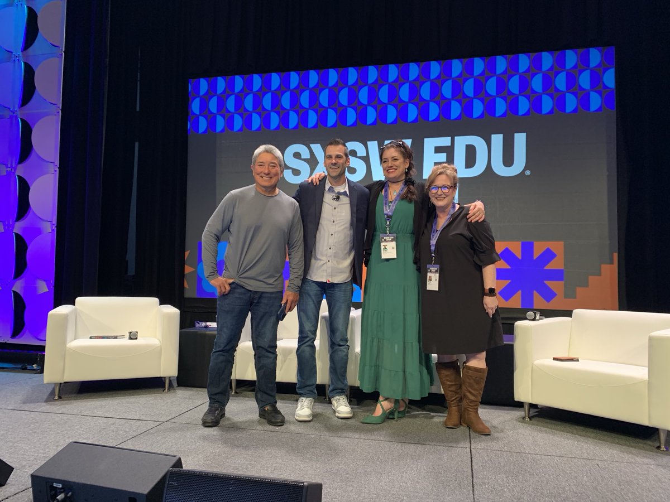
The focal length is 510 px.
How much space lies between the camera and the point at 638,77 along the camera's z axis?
413 centimetres

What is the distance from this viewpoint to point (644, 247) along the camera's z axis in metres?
4.02

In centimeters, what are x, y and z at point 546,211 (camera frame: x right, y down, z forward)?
(179, -34, 429)

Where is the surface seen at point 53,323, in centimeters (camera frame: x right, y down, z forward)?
(-195, 50, 351)

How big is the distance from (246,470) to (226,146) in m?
3.60

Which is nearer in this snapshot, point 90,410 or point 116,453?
point 116,453

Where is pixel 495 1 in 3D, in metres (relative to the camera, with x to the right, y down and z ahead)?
(1.42, -2.21, 4.49)

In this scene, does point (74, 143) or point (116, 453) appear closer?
point (116, 453)

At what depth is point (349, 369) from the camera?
3.40 m

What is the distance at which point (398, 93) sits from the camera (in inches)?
183

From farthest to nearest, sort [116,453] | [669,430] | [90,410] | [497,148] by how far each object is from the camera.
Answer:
[497,148], [90,410], [669,430], [116,453]

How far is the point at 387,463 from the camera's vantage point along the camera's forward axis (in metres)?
2.29

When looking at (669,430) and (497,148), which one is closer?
(669,430)

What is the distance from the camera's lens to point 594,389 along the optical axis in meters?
2.81

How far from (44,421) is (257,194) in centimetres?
182

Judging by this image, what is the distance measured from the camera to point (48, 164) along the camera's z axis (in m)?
5.23

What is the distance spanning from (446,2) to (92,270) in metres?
4.23

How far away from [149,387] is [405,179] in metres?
2.54

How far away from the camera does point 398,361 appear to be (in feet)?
9.39

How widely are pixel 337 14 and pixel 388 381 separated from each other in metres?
3.61

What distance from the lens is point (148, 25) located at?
17.7ft

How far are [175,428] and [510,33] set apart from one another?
412 centimetres

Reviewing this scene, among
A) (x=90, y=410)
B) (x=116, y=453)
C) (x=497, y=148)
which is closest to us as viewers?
(x=116, y=453)
